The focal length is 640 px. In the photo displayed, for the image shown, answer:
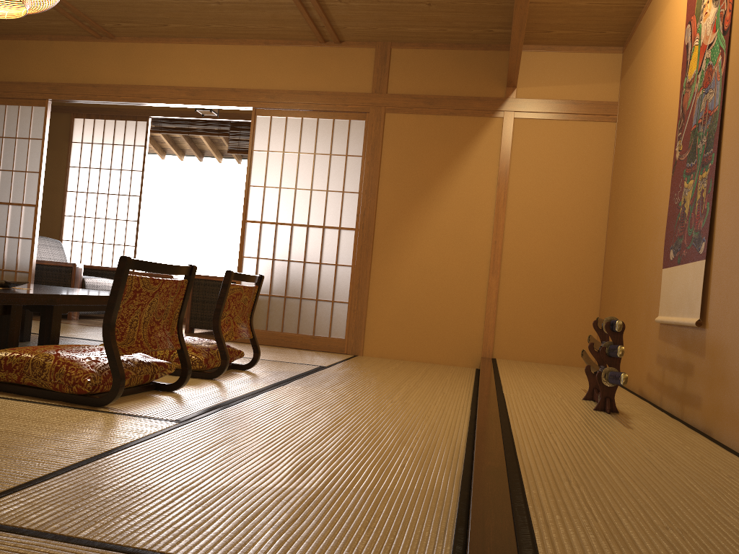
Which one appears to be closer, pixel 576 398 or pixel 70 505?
pixel 70 505

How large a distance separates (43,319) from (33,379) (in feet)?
2.96

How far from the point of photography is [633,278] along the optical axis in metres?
3.74

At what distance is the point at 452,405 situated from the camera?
3.05 metres

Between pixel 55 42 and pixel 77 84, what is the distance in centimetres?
46

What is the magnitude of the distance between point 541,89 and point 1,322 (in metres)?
3.94

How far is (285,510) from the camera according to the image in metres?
1.40

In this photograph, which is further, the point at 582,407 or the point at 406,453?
the point at 582,407

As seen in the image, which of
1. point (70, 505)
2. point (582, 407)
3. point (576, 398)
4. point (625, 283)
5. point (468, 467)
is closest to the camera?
point (70, 505)

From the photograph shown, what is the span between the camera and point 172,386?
270 cm

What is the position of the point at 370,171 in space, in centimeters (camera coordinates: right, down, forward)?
(1, -94, 508)

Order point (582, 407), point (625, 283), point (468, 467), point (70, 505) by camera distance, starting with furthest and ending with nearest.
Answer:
point (625, 283), point (582, 407), point (468, 467), point (70, 505)

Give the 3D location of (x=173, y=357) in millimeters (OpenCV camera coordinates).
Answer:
(-964, 333, 3148)

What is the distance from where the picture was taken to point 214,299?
5.66 m

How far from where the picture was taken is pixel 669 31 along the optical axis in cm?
344

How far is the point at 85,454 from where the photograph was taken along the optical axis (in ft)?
5.53

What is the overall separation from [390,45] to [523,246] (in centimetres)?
191

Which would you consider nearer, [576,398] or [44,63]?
[576,398]

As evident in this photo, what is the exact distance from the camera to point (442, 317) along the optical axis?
496cm

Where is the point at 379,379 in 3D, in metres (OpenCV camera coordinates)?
(0.06, 0.53, 3.76)

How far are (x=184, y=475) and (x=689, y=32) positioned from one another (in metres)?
2.97

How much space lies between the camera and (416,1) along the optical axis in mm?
4338

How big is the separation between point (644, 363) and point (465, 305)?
1754mm
